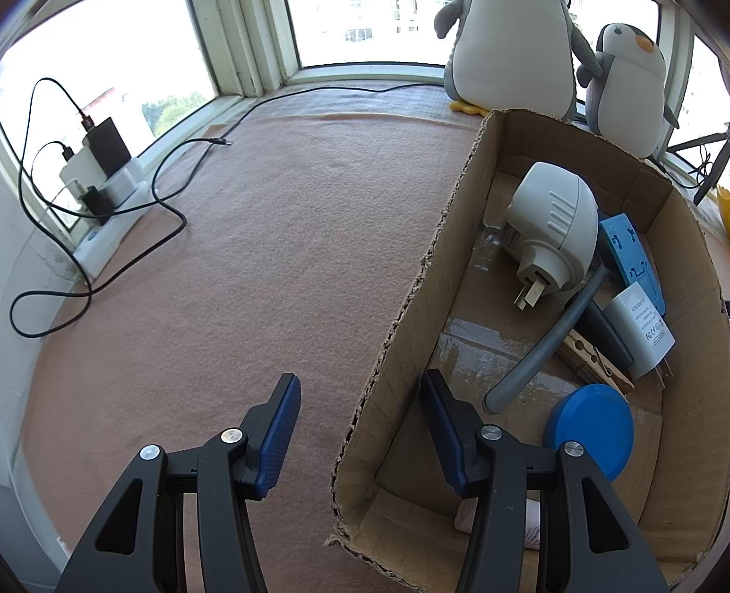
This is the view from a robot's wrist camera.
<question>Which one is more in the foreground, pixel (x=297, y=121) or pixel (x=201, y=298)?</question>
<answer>pixel (x=201, y=298)</answer>
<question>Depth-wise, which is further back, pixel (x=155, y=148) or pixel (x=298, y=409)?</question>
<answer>pixel (x=155, y=148)</answer>
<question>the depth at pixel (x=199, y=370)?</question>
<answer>14.2 cm</answer>
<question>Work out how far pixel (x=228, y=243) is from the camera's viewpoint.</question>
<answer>19.5 cm</answer>
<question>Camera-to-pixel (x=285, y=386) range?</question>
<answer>10.6 cm</answer>
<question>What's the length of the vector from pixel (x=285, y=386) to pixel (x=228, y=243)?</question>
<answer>13.5 cm</answer>
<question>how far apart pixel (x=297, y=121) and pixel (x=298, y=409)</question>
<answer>33.0 cm</answer>
